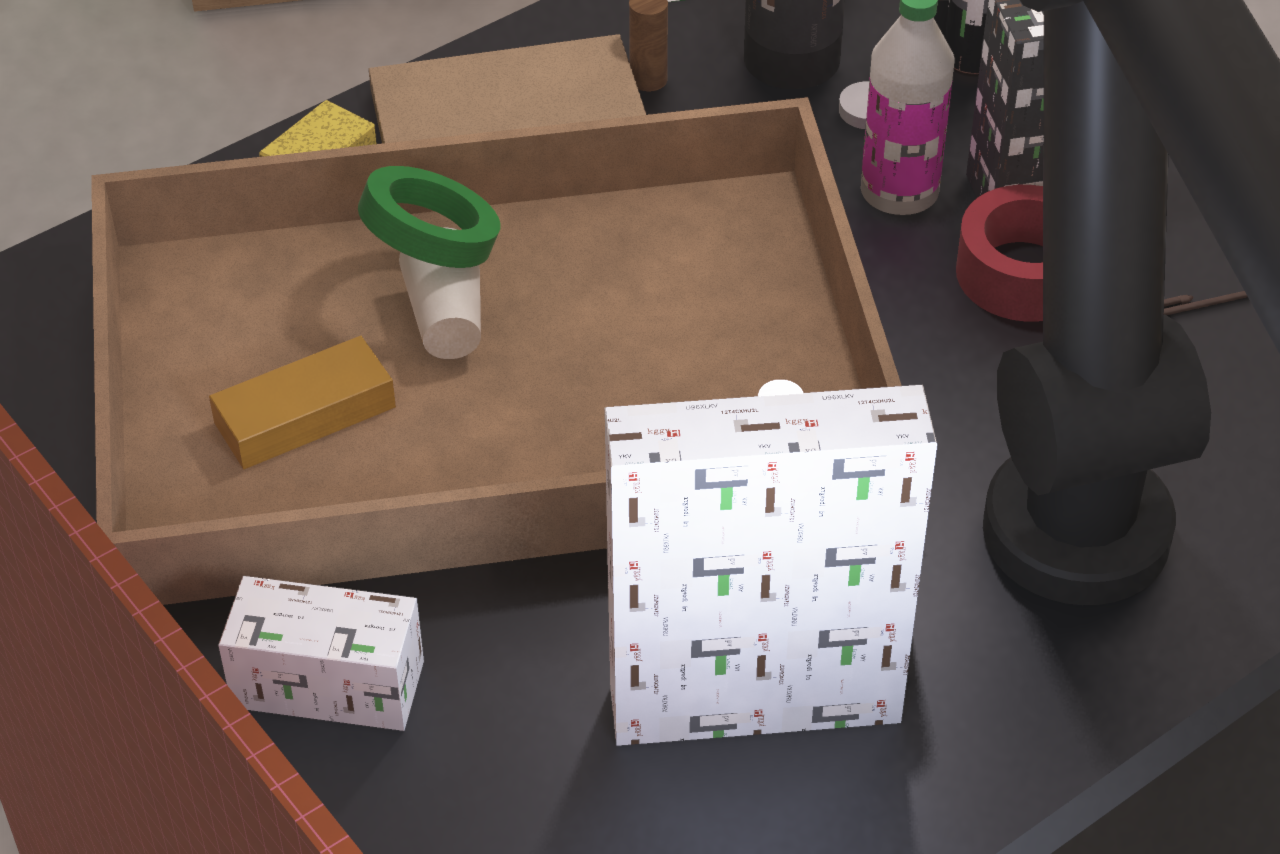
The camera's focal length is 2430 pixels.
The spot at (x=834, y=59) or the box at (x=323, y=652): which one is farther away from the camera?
spot at (x=834, y=59)
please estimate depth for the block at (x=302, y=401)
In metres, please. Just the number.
1.88
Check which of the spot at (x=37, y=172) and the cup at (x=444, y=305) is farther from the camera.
spot at (x=37, y=172)
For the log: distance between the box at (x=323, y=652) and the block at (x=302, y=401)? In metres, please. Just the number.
0.28
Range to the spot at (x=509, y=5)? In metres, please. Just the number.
3.63
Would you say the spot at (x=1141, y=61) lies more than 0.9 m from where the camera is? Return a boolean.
True
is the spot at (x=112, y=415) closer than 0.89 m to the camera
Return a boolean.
False
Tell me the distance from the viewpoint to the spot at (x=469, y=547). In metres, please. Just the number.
1.80
